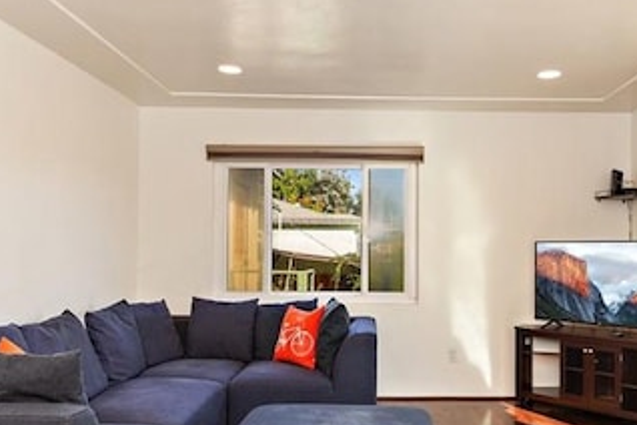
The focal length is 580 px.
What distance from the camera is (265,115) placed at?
4834mm

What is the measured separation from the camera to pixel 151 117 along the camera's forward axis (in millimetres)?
4953

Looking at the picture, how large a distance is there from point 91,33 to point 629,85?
3.37 metres

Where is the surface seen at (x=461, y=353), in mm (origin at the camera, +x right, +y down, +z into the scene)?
(1180, 1161, 4539)

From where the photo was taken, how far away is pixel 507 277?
4573mm

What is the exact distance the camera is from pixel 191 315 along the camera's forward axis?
4.32 m

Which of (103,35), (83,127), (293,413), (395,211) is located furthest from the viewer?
(395,211)

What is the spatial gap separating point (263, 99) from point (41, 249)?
191cm

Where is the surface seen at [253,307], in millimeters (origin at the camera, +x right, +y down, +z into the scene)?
(-457, 711, 4248)

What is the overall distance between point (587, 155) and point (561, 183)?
1.04 ft

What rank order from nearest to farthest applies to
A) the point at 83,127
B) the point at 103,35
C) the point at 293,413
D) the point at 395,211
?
1. the point at 293,413
2. the point at 103,35
3. the point at 83,127
4. the point at 395,211

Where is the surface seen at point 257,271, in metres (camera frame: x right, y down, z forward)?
(-0.49, 0.51, 4.89)

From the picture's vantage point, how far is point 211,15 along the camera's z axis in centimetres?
303

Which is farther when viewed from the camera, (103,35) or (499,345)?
(499,345)

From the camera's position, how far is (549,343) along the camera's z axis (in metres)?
4.36

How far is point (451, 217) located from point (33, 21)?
307 cm

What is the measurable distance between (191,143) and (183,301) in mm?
1288

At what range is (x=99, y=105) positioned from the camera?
4.25 meters

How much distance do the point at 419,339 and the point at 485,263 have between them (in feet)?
2.71

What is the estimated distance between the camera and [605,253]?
389cm

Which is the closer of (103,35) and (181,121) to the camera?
(103,35)

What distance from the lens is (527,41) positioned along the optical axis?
125 inches

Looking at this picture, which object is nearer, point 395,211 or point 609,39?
point 609,39
